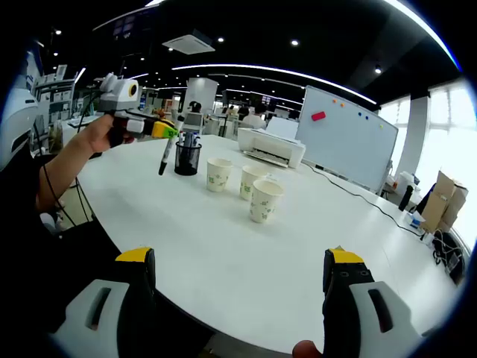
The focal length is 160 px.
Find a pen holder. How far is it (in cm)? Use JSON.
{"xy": [186, 154], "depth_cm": 47.6}
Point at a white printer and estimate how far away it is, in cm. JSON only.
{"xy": [280, 151], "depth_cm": 91.2}
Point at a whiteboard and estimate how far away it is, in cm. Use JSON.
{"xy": [346, 143], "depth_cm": 99.8}
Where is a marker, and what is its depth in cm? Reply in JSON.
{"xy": [179, 123], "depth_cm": 26.5}
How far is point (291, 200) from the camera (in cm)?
50.4
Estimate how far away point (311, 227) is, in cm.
37.7
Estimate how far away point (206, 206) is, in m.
0.367
